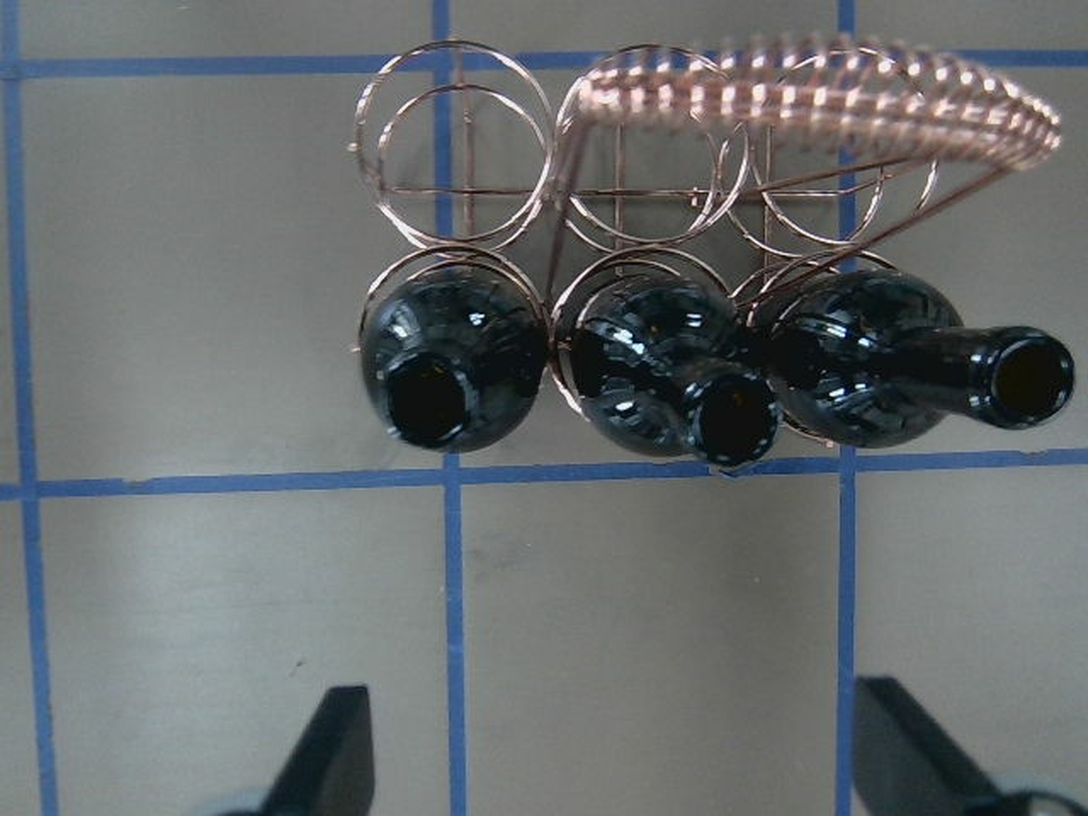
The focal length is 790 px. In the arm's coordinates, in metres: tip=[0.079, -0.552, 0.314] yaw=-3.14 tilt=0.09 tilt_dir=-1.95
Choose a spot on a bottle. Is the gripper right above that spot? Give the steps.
Bottle: pixel (874, 356)
Going straight down, the gripper lands at: (552, 502)
Error right in the picture ≈ 0.115 m
Error up in the picture ≈ 0.076 m
Picture right, in the arm's axes = (cos(yaw), sin(yaw)) = (cos(-3.14), sin(-3.14)) = (-1.000, -0.002)
Picture up, in the arm's axes = (-sin(yaw), cos(yaw)) = (0.002, -1.000)
Move = error right * picture right + error up * picture up = 0.115 * (-1.000, -0.002) + 0.076 * (0.002, -1.000) = (-0.115, -0.076) m
Goal = tip + move = (0.079, -0.552) + (-0.115, -0.076) = (-0.036, -0.628) m
Length of the move = sqrt((-0.115)^2 + (-0.076)^2) = 0.138 m
Lined up (within 0.02 m)? 0.138 >= 0.02, so no
